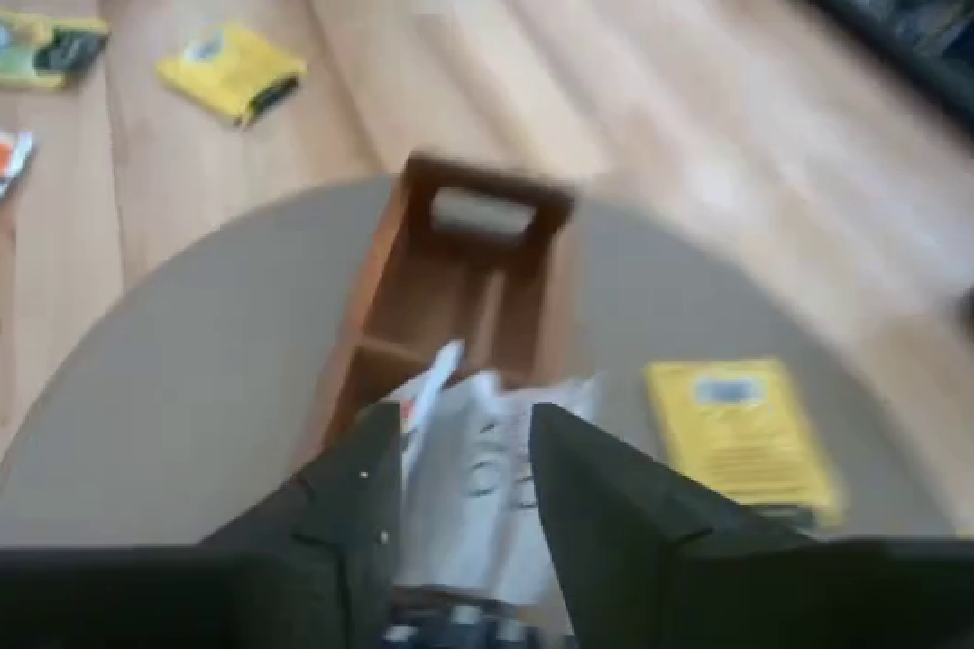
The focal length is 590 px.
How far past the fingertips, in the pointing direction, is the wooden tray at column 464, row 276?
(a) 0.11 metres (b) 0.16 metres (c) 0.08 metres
b
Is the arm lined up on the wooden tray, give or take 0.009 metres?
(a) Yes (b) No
b
